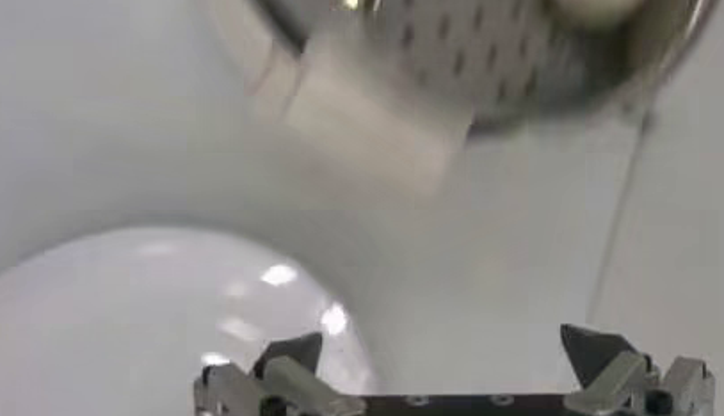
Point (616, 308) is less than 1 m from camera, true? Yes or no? Yes
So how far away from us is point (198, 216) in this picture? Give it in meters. 0.421
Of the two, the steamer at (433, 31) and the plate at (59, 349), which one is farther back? plate
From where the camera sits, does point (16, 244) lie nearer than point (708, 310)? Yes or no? Yes
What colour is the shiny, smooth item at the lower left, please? The shiny item at the lower left is white.
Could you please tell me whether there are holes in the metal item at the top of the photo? Yes, the metal item has holes in it.
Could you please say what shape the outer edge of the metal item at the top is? Curved, like part of a circle.
